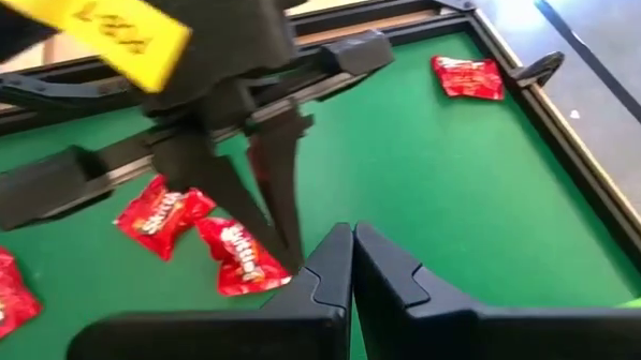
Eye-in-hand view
the surface at [586, 28] compared to the red packet at [238, 255], nearer: the red packet at [238, 255]
the surface at [235, 199] depth estimate: 0.162 m
deeper object, the surface at [55, 269] vs the surface at [629, 111]: the surface at [629, 111]
the surface at [188, 31] depth: 0.104 m
the surface at [304, 144] or the surface at [290, 159] nearer camera: the surface at [290, 159]
